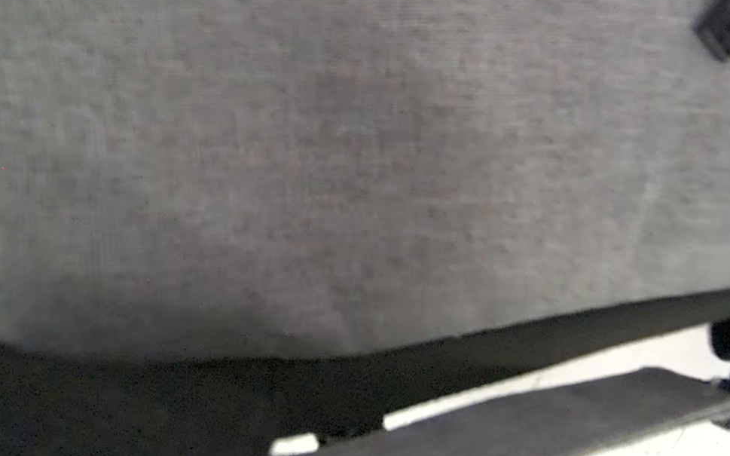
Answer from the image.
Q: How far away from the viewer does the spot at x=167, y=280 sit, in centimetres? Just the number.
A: 8.4
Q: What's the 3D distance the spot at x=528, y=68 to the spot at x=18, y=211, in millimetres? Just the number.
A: 83
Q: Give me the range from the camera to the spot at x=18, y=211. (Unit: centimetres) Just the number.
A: 7.5
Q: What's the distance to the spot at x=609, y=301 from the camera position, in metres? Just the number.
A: 0.105
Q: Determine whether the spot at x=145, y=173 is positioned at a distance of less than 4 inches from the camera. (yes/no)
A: yes
